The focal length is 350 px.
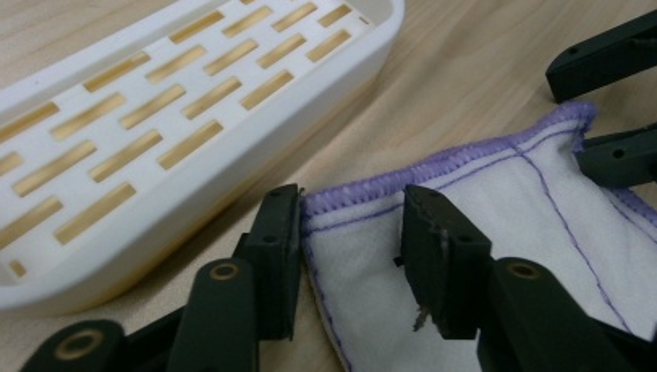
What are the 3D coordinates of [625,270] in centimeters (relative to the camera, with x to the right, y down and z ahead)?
(8.5, 2.4, 10.1)

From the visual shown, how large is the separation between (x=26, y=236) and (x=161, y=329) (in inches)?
2.18

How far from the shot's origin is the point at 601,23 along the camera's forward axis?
0.604ft

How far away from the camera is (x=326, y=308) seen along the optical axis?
8.9cm

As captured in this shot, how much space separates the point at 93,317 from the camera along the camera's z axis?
0.093 metres

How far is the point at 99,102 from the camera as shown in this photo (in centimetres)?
10.6

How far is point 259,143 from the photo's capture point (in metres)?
0.097

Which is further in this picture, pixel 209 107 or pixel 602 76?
pixel 602 76

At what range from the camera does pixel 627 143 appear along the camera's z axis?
11.6cm

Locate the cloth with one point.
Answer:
[499, 204]

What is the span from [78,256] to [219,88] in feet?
0.212

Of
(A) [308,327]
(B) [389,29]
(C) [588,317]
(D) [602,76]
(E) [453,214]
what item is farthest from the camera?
(D) [602,76]

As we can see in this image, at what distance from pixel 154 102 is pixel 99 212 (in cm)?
3.8

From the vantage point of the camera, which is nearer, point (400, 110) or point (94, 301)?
point (94, 301)

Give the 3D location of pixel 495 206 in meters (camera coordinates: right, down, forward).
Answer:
(0.050, 0.006, 0.105)

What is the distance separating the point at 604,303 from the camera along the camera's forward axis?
9.7 centimetres

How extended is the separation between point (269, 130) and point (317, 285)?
44 millimetres

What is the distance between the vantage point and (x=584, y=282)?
3.86 inches
